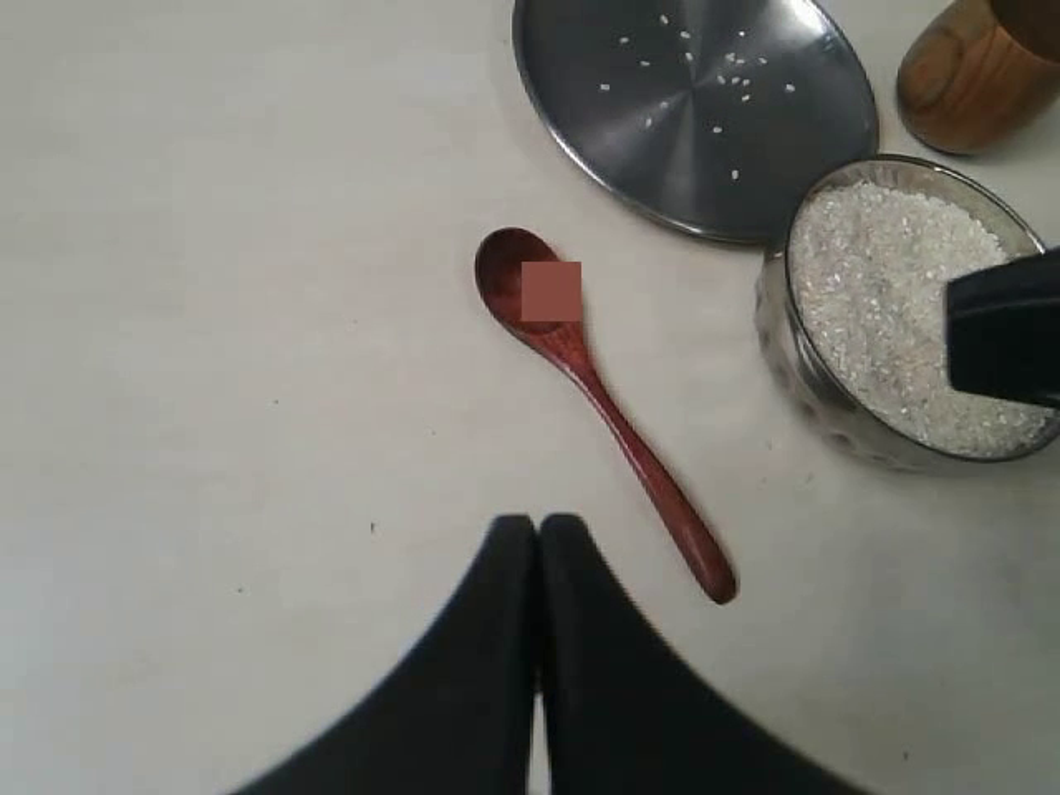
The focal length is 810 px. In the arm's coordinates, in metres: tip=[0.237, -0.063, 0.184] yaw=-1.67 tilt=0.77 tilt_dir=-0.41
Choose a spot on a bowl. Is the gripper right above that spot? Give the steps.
Bowl: at (779, 332)
Going straight down, the gripper lands at: (376, 634)
Gap right in the image ~ 0.145 m
Gap up in the image ~ 0.115 m
Image right, in the arm's axes = (cos(yaw), sin(yaw)) = (cos(-1.67), sin(-1.67)) = (-0.099, -0.995)
Image up, in the arm's axes = (-sin(yaw), cos(yaw)) = (0.995, -0.099)
Move = gap right * image right + gap up * image up = 0.145 * (-0.099, -0.995) + 0.115 * (0.995, -0.099) = (0.100, -0.156) m
Target = tip + move = (0.237, -0.063) + (0.100, -0.156) = (0.337, -0.219) m
Length of the move = sqrt(0.100**2 + (-0.156)**2) = 0.185 m
Lined up (within 0.02 m)? 0.185 >= 0.02, so no
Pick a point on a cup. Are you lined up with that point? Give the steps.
Cup: at (978, 67)
Going straight down, the gripper lands at: (376, 634)
Gap right in the image ~ 0.269 m
Gap up in the image ~ 0.269 m
Image right, in the arm's axes = (cos(yaw), sin(yaw)) = (cos(-1.67), sin(-1.67)) = (-0.099, -0.995)
Image up, in the arm's axes = (-sin(yaw), cos(yaw)) = (0.995, -0.099)
Move = gap right * image right + gap up * image up = 0.269 * (-0.099, -0.995) + 0.269 * (0.995, -0.099) = (0.241, -0.294) m
Target = tip + move = (0.237, -0.063) + (0.241, -0.294) = (0.478, -0.357) m
Length of the move = sqrt(0.241**2 + (-0.294)**2) = 0.380 m
Lined up (within 0.02 m)? 0.380 >= 0.02, so no
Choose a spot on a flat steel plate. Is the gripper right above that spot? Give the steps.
Flat steel plate: at (696, 100)
Going straight down, the gripper lands at: (376, 634)
Gap right in the image ~ 0.149 m
Gap up in the image ~ 0.270 m
Image right, in the arm's axes = (cos(yaw), sin(yaw)) = (cos(-1.67), sin(-1.67)) = (-0.099, -0.995)
Image up, in the arm's axes = (-sin(yaw), cos(yaw)) = (0.995, -0.099)
Move = gap right * image right + gap up * image up = 0.149 * (-0.099, -0.995) + 0.270 * (0.995, -0.099) = (0.254, -0.175) m
Target = tip + move = (0.237, -0.063) + (0.254, -0.175) = (0.491, -0.238) m
Length of the move = sqrt(0.254**2 + (-0.175)**2) = 0.308 m
Lined up (within 0.02 m)? 0.308 >= 0.02, so no
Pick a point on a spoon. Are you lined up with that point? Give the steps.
Spoon: at (605, 414)
Going straight down, the gripper lands at: (376, 634)
Gap right in the image ~ 0.088 m
Gap up in the image ~ 0.088 m
Image right, in the arm's axes = (cos(yaw), sin(yaw)) = (cos(-1.67), sin(-1.67)) = (-0.099, -0.995)
Image up, in the arm's axes = (-sin(yaw), cos(yaw)) = (0.995, -0.099)
Move = gap right * image right + gap up * image up = 0.088 * (-0.099, -0.995) + 0.088 * (0.995, -0.099) = (0.079, -0.096) m
Target = tip + move = (0.237, -0.063) + (0.079, -0.096) = (0.316, -0.159) m
Length of the move = sqrt(0.079**2 + (-0.096)**2) = 0.124 m
Lined up (within 0.02 m)? 0.124 >= 0.02, so no
